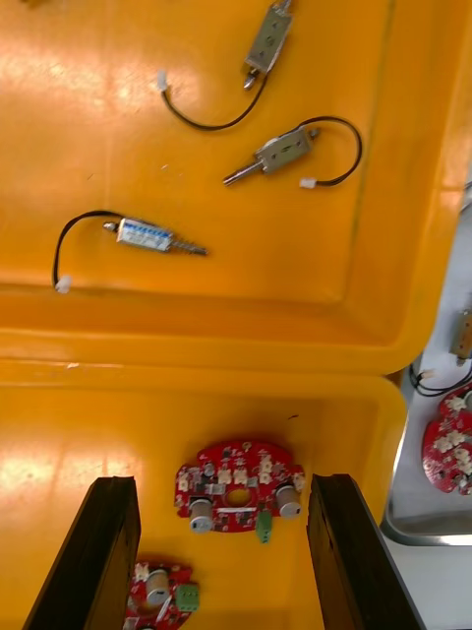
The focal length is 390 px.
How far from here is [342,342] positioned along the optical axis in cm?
19.5

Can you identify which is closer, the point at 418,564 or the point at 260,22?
the point at 260,22

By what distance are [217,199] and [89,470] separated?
202mm

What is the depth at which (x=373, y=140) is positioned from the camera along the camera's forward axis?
0.227 metres

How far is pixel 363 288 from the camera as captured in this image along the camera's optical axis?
0.767 ft

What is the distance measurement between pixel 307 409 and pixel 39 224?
211mm

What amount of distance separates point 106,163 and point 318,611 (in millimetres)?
331

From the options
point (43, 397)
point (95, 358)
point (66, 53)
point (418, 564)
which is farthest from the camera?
point (418, 564)

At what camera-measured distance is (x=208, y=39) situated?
20.6cm

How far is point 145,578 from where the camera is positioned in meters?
0.273

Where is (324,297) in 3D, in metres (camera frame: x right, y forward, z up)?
(0.064, 0.253, 0.005)

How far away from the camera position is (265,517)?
281 millimetres

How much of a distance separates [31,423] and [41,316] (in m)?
0.101

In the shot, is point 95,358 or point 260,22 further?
point 260,22

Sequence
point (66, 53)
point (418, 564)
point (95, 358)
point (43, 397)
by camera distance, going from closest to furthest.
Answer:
point (95, 358), point (66, 53), point (43, 397), point (418, 564)

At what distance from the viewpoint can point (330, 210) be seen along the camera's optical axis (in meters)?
0.237

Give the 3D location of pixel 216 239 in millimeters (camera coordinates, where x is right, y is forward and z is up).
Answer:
(-6, 235, 40)

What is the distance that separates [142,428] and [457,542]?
0.246 m

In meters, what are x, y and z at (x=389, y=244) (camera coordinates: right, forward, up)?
(0.088, 0.207, 0.033)

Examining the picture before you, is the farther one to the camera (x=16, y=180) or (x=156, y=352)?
(x=16, y=180)

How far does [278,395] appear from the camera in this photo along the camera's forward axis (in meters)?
0.196

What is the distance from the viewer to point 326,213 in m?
0.238

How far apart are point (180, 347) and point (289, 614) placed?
28.4 centimetres
